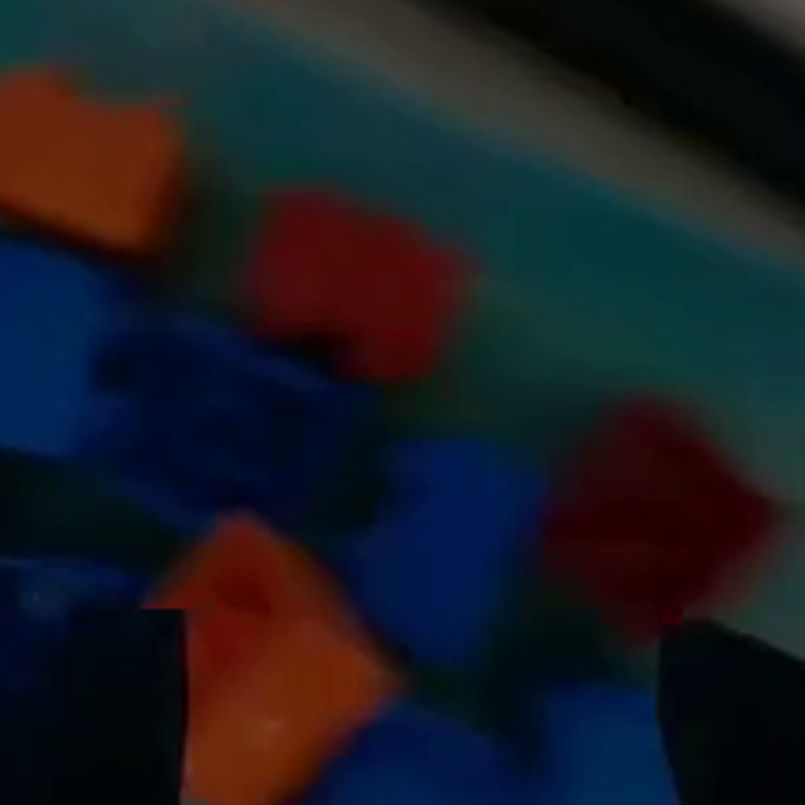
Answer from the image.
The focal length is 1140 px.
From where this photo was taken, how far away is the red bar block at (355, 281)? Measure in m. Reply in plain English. From where the picture was taken, the red bar block at (355, 281) is about 0.176m away.
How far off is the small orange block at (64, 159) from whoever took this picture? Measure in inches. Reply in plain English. From the viewpoint of this photo, the small orange block at (64, 159) is 7.0in away.
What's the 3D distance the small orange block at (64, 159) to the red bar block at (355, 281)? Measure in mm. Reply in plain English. The vector from the small orange block at (64, 159) to the red bar block at (355, 281) has a length of 49mm.
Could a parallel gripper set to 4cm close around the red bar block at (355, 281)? yes
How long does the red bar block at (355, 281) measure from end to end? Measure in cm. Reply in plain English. Measured end to end, the red bar block at (355, 281) is approximately 3.2cm.
